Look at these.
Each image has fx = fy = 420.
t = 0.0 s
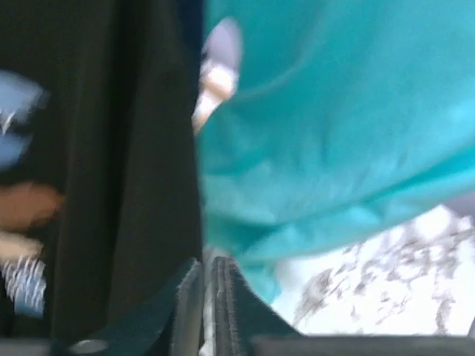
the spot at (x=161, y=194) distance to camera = 10.5 in
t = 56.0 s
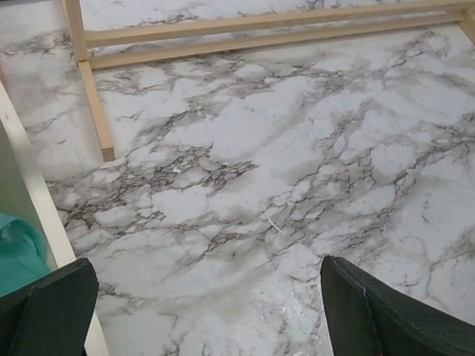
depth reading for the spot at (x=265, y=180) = 18.7 in
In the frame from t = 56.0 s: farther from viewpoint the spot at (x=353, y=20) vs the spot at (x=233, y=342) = The spot at (x=353, y=20)
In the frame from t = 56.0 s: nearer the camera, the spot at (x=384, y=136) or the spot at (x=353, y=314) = The spot at (x=353, y=314)
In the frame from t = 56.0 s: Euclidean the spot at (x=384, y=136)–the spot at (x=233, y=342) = 12.9 in
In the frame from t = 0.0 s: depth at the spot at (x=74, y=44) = 11.0 in
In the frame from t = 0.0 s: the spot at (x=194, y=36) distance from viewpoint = 10.6 in
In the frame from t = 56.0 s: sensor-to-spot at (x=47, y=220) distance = 9.4 in
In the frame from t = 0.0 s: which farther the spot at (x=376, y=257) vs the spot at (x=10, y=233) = The spot at (x=376, y=257)
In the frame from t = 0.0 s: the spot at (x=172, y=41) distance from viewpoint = 9.1 in
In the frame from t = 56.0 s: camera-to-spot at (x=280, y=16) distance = 22.5 in
